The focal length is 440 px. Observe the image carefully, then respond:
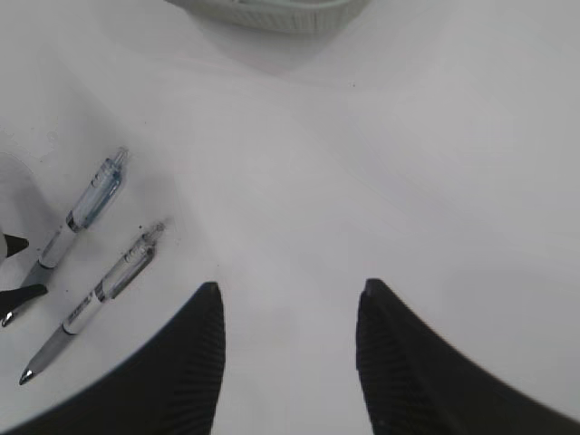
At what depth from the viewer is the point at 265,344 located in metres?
0.30

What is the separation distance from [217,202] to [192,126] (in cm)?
5.3

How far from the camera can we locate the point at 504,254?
0.936ft

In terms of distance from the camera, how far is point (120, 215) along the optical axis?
0.30 metres

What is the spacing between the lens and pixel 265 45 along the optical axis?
11.32 inches

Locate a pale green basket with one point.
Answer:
(273,14)

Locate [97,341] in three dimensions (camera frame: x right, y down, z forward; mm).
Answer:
(-136, 98, 312)

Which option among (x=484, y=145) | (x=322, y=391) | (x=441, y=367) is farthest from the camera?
(x=322, y=391)

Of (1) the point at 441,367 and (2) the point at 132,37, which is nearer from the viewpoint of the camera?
(1) the point at 441,367

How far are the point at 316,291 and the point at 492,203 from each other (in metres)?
0.13

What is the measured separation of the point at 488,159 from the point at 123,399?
267 millimetres

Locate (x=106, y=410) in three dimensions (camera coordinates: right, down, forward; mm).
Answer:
(-27, 30, 65)

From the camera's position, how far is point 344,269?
29.5 centimetres

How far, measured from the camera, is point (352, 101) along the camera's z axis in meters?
0.29

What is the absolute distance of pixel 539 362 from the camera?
289 millimetres

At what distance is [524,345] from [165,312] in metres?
0.24

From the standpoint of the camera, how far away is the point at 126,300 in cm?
30.8

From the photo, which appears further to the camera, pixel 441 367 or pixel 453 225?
pixel 453 225
